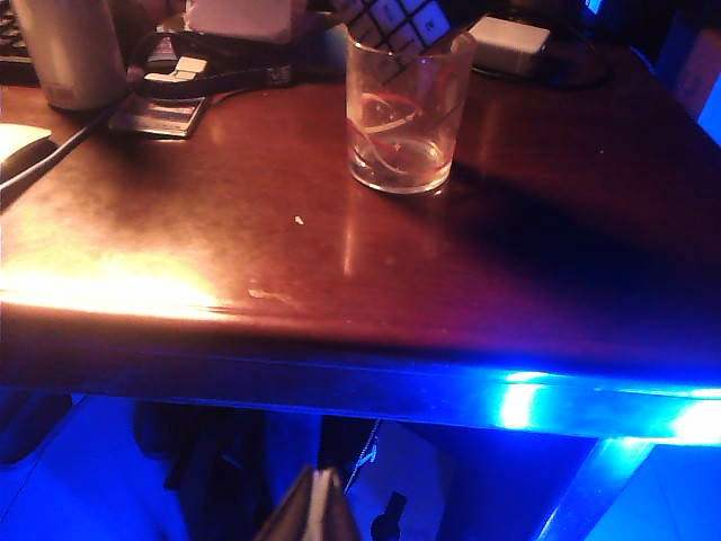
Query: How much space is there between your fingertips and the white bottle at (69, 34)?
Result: Approximately 41.4 cm.
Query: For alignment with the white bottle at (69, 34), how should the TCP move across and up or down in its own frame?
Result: 21.6 cm left, 5.0 cm up.
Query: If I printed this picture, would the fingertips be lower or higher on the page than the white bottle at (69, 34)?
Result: Lower.
